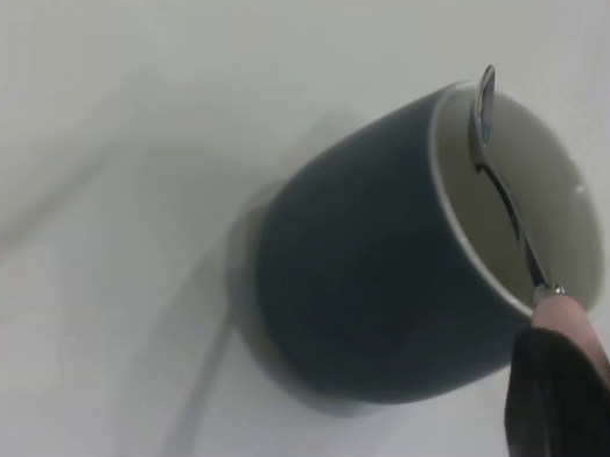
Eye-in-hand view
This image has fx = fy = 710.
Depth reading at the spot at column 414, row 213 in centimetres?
It's roughly 19.4 centimetres from the lens.
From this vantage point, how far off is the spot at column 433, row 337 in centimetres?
Maybe 20.7 centimetres.
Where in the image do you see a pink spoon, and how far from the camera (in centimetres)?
column 506, row 203, 23.7 centimetres
